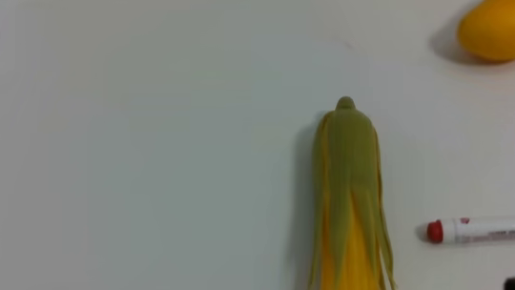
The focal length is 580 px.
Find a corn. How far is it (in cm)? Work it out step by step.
Pixel: (348, 236)
Endpoints: (314, 229), (384, 220)
Apparent size = √((384 - 314)² + (229 - 220)²) = 71 px
Physical size ≈ 4.6 cm
Depth = focal length · physical size / apparent size = 580 · 4.6 / 71 = 37.6 cm
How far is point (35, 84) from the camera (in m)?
0.525
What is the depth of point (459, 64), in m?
0.514
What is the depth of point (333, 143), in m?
0.409
